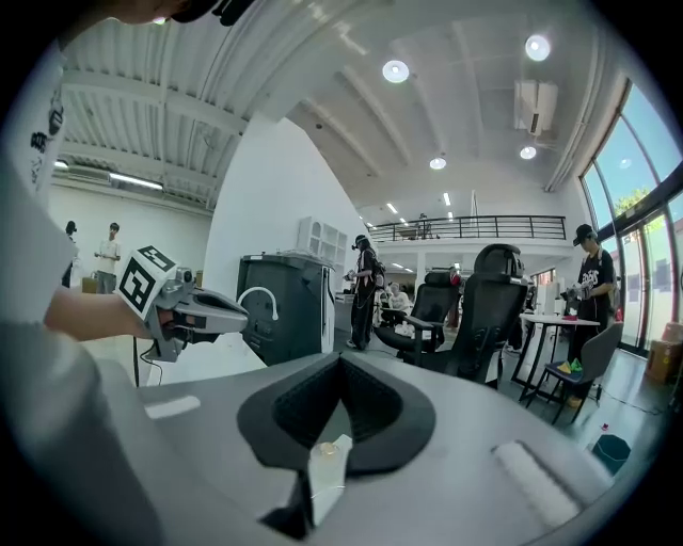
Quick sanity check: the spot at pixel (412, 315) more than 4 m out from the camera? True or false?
false

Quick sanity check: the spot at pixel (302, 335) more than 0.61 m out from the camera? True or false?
true

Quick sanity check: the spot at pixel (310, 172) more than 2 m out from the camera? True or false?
true

